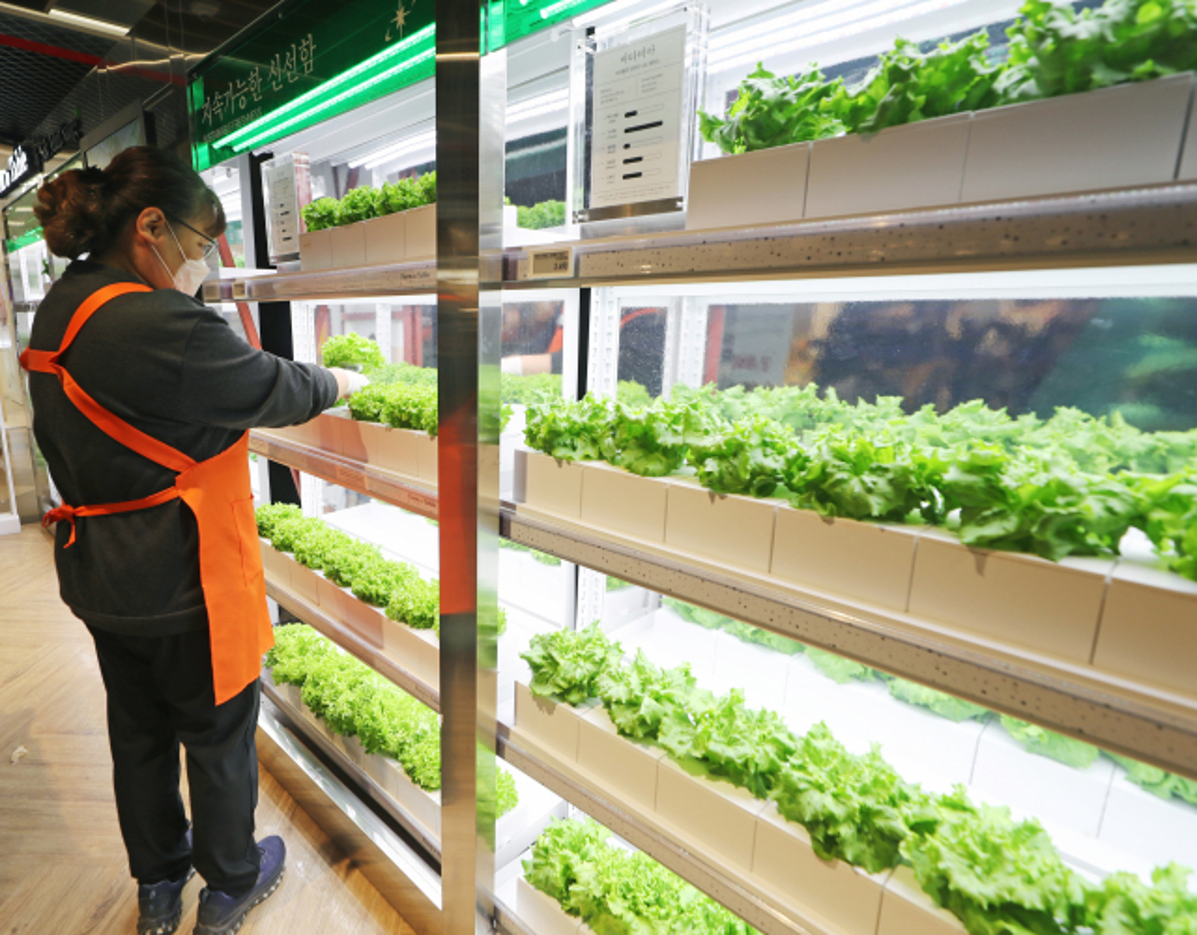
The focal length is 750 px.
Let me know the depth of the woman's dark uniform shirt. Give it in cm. roughly 124 centimeters
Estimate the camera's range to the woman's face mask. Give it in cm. roughly 140 centimeters
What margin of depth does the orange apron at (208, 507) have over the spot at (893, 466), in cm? roughly 37 centimeters
